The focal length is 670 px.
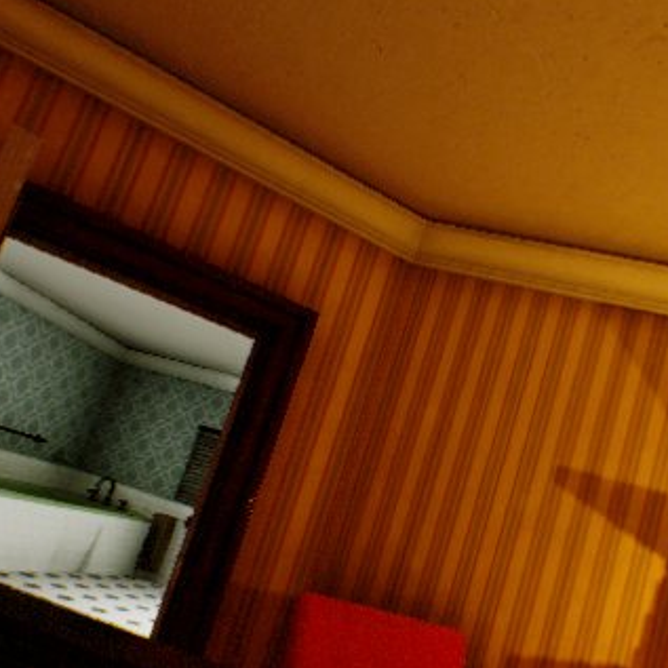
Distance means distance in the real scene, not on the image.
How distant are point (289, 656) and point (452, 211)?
2.34 metres

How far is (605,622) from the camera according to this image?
115 inches

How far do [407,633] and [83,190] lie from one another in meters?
2.44

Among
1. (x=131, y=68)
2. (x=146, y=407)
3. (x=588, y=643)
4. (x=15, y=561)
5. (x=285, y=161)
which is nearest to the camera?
(x=588, y=643)

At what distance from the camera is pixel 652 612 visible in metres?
2.88

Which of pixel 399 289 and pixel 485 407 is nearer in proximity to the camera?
pixel 485 407

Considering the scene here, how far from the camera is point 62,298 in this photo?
9.01 metres

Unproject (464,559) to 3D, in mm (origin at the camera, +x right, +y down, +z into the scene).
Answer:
(655, 1131, 3197)

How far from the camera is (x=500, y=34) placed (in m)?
2.44

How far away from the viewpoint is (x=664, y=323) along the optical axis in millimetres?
3360

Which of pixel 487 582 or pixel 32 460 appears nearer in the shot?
pixel 487 582

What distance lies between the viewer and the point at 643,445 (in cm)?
317

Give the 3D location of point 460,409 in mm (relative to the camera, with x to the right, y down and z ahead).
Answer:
(674, 409, 3485)

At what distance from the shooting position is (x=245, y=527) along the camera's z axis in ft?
10.3

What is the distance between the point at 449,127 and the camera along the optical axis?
300cm

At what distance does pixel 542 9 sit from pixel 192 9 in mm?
1395

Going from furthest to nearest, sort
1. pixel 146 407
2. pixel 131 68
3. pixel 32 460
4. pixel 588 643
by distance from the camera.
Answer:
1. pixel 146 407
2. pixel 32 460
3. pixel 131 68
4. pixel 588 643

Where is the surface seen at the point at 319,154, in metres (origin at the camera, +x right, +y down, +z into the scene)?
(-0.05, -0.88, 3.60)

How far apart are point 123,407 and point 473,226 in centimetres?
824

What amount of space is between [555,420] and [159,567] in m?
7.64

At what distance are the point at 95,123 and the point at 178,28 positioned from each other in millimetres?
600

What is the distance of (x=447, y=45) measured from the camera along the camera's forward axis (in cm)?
258
